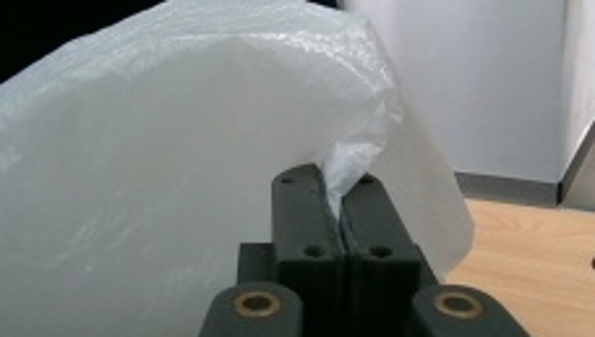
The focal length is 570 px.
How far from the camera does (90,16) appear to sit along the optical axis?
53.19 inches

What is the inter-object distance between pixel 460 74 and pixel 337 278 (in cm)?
189.2

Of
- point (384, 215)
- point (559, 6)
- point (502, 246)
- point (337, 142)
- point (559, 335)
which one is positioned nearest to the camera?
point (384, 215)

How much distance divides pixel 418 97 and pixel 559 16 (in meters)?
0.487

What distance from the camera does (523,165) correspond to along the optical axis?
6.233 ft

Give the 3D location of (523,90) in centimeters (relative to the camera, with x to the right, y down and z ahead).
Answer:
(70.3, -24.4, 180.7)

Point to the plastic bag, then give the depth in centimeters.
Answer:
(113, 259), 12.2 centimeters

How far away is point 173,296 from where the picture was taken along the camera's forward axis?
12.2 centimetres

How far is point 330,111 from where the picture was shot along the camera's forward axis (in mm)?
121

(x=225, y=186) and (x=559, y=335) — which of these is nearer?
(x=225, y=186)

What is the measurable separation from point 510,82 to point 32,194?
1.862 m

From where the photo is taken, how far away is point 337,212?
9.8 centimetres

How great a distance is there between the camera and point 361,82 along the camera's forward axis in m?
0.121

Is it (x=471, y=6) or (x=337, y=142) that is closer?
(x=337, y=142)

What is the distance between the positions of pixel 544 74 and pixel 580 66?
0.255 metres

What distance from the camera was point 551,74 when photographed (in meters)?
1.754

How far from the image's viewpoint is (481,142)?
1925 mm

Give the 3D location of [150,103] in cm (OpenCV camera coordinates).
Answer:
(-3.3, -1.4, 12.5)
